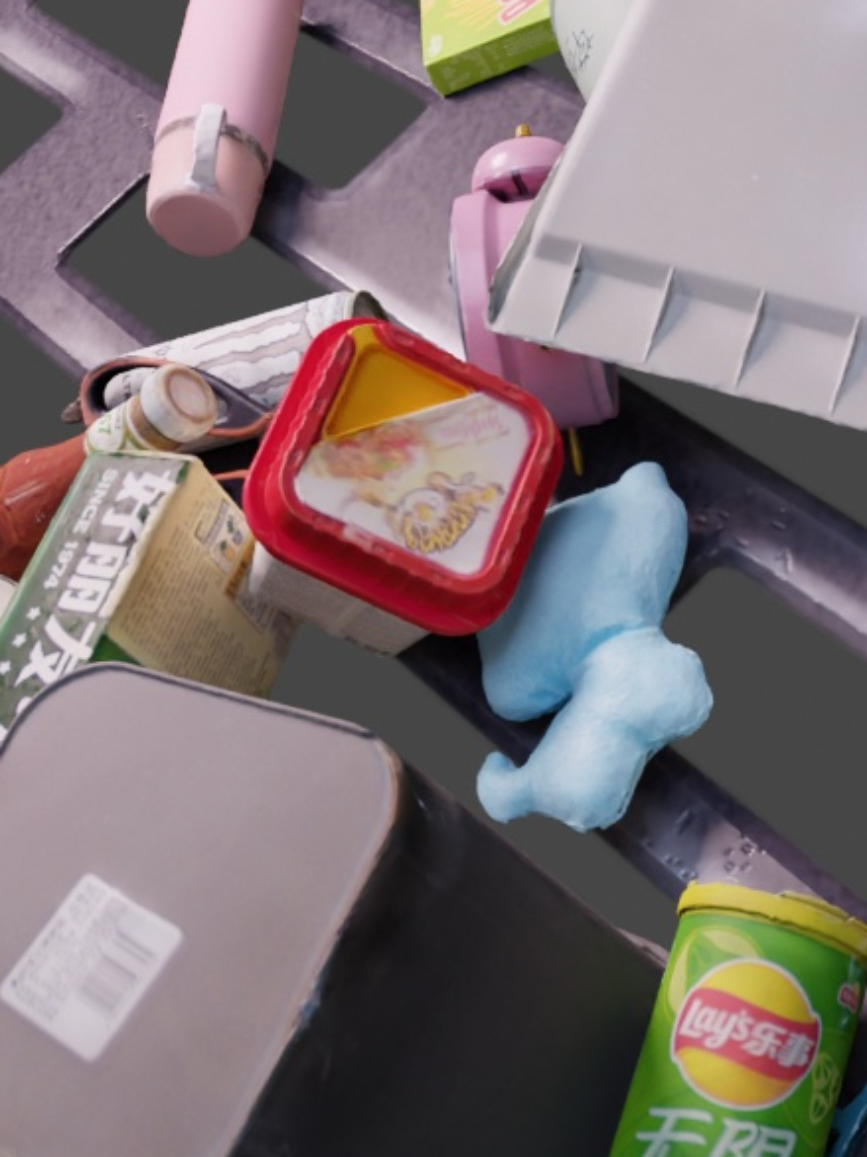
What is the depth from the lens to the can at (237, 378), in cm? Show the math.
Edge pixels: (73, 408), (388, 317)
True size across the line of sight ≈ 16.5 cm
Apparent size = √((388 − 73)² + (408 − 317)²) = 328 px
Focal length ≈ 1810 px
Distance = focal length × true size / apparent size = 1810 × 16.5 / 328 = 91.1 cm
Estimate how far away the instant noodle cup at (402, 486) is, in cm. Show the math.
Edge pixels: (456, 357), (328, 633)
True size across the line of sight ≈ 12.9 cm
Apparent size = √((456 − 328)² + (633 − 357)²) = 304 px
Distance = focal length × true size / apparent size = 1810 × 12.9 / 304 = 76.8 cm
